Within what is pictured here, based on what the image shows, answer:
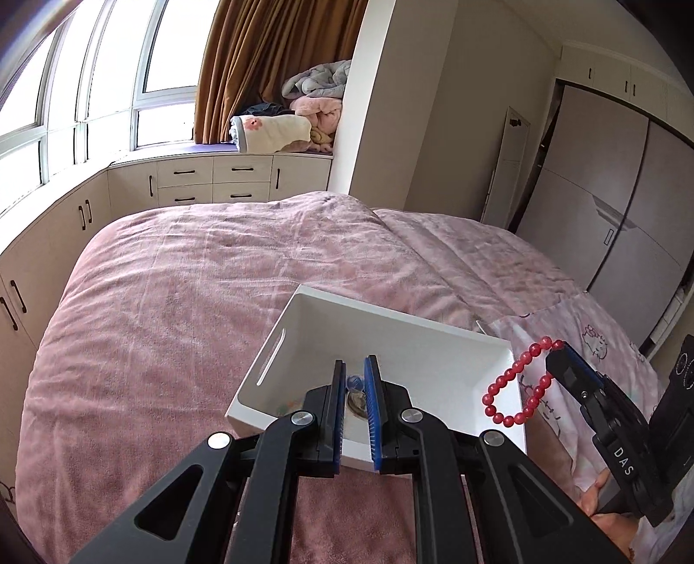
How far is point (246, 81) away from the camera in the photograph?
1.226m

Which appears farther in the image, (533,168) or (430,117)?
(533,168)

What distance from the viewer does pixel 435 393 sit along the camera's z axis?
1.143 ft

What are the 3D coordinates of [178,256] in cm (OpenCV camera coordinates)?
(-34.4, -8.7, 45.3)

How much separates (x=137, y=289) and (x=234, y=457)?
46.3 centimetres

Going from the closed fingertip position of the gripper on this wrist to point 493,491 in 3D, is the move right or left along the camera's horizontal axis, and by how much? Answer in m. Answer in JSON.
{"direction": "right", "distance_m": 0.037}

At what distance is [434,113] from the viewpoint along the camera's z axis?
1.283 metres

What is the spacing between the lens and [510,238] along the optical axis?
109.4cm

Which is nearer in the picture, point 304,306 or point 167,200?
point 304,306

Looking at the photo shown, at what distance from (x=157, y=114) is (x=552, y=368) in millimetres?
2424

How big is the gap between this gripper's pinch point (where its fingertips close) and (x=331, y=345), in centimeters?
23.4

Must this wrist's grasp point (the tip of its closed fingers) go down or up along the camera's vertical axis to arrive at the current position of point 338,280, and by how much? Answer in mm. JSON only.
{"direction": "up", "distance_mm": 71}

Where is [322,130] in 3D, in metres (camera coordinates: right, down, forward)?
(-0.175, -1.064, 1.429)

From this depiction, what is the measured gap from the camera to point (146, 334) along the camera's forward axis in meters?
0.311

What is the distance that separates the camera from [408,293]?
45.2 cm

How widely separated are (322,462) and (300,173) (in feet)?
5.485

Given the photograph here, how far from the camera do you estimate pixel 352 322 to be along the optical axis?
327 millimetres

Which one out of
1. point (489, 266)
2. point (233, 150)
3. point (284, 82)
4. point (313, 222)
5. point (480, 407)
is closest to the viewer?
point (480, 407)

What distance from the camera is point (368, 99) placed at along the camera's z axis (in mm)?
1050

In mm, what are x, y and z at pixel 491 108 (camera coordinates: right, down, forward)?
(1023, -1381, 1348)

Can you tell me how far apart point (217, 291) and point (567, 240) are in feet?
7.996

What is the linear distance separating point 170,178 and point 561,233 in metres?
2.888

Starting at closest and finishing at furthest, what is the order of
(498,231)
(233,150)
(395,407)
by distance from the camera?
(395,407), (498,231), (233,150)

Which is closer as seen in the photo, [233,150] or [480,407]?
[480,407]

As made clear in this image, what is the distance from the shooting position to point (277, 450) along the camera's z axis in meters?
0.064

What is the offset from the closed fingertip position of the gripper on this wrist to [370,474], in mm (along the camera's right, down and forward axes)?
(23, 165, 126)

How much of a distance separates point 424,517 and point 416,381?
0.329 meters
